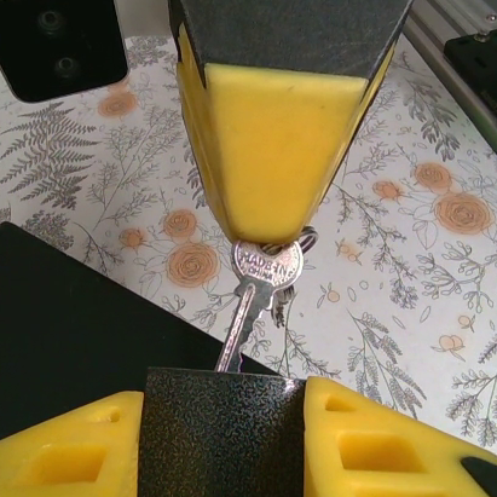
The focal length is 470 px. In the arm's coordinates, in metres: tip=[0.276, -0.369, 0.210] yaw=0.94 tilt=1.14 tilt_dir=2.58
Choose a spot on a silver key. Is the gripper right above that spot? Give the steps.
Silver key: pixel (253, 298)
Where the gripper would land: (217, 410)
Error right in the picture ~ 0.009 m
Error up in the picture ~ 0.023 m
Picture right, in the arm's axes = (cos(yaw), sin(yaw)) = (cos(0.94), sin(0.94)) = (0.590, 0.808)
Picture up, in the arm's axes = (-sin(yaw), cos(yaw)) = (-0.808, 0.590)
Move = error right * picture right + error up * picture up = 0.009 * (0.590, 0.808) + 0.023 * (-0.808, 0.590) = (-0.013, 0.021) m
Target = tip + move = (0.276, -0.369) + (-0.013, 0.021) = (0.263, -0.348) m
Distance to move = sqrt((-0.013)**2 + 0.021**2) = 0.025 m
Lined up (within 0.02 m)? 0.025 >= 0.02, so no
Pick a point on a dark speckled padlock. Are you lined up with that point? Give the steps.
Dark speckled padlock: pixel (221, 444)
Where the gripper would land: (217, 410)
Error right in the picture ~ 0.002 m
Error up in the picture ~ -0.010 m
Picture right, in the arm's axes = (cos(yaw), sin(yaw)) = (cos(0.94), sin(0.94)) = (0.590, 0.808)
Picture up, in the arm's axes = (-sin(yaw), cos(yaw)) = (-0.808, 0.590)
Move = error right * picture right + error up * picture up = 0.002 * (0.590, 0.808) + (-0.010) * (-0.808, 0.590) = (0.009, -0.004) m
Target = tip + move = (0.276, -0.369) + (0.009, -0.004) = (0.285, -0.373) m
Distance to move = sqrt(0.009**2 + (-0.004)**2) = 0.010 m
Lined up (within 0.02 m)? 0.010 < 0.02, so yes
